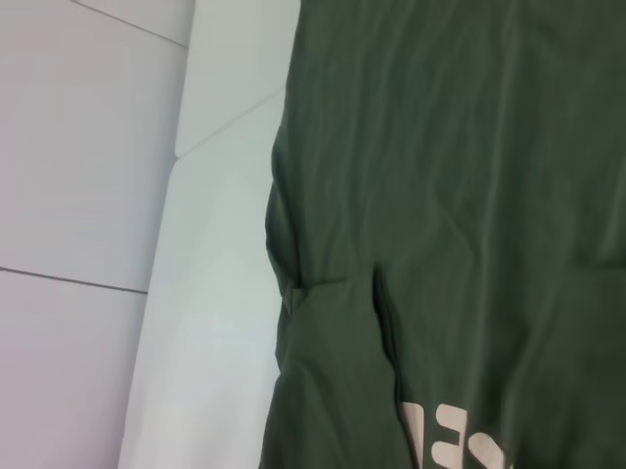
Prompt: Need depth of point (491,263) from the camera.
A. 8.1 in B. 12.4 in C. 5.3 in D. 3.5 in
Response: B. 12.4 in

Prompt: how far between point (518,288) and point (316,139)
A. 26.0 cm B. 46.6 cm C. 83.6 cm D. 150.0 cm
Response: A. 26.0 cm

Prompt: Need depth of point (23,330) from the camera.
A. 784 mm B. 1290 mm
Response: A. 784 mm

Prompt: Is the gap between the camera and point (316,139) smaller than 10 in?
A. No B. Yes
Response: A. No

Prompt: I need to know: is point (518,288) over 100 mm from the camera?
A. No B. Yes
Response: B. Yes

